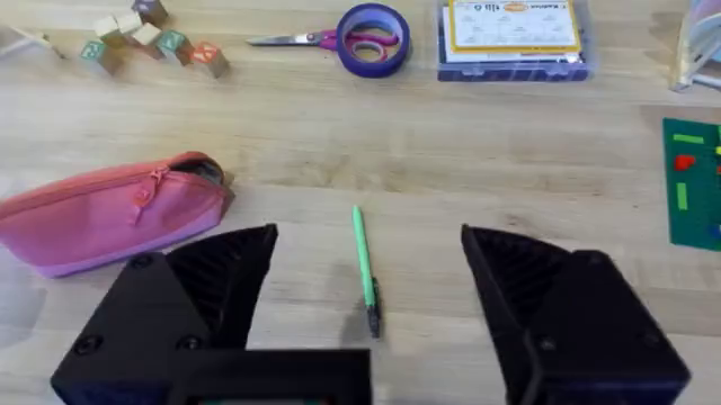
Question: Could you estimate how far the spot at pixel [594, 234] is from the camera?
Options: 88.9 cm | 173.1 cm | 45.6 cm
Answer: 45.6 cm

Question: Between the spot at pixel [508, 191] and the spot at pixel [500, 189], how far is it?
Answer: 0.9 cm.

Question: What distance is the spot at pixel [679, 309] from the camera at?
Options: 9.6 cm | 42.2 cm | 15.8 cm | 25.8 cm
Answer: 42.2 cm

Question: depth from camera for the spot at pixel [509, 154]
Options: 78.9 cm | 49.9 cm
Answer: 49.9 cm

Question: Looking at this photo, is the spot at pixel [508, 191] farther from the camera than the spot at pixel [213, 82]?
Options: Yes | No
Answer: No

